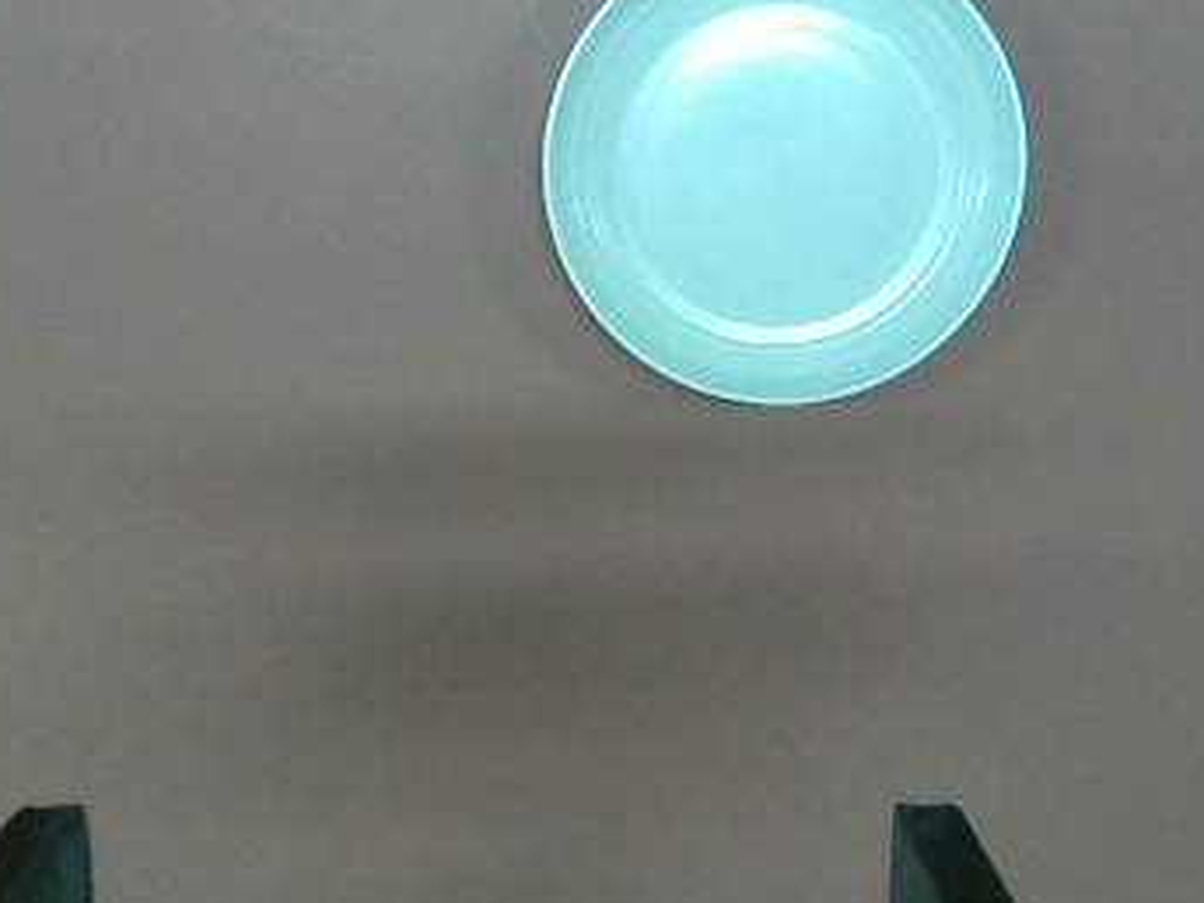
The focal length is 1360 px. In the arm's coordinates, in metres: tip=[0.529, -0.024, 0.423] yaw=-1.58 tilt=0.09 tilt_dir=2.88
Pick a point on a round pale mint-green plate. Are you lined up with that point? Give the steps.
Round pale mint-green plate: pixel (785, 159)
Spot straight below the gripper: (580, 293)
Gap right in the image ≈ 0.088 m
Gap up in the image ≈ 0.056 m
Image right, in the arm's axes = (cos(yaw), sin(yaw)) = (cos(-1.58), sin(-1.58)) = (-0.009, -1.000)
Image up, in the arm's axes = (-sin(yaw), cos(yaw)) = (1.000, -0.009)
Move = gap right * image right + gap up * image up = 0.088 * (-0.009, -1.000) + 0.056 * (1.000, -0.009) = (0.055, -0.089) m
Target = tip + move = (0.529, -0.024) + (0.055, -0.089) = (0.584, -0.113) m
Distance to move = sqrt(0.055^2 + (-0.089)^2) = 0.105 m
Lined up (within 0.02 m)? 0.105 >= 0.02, so no
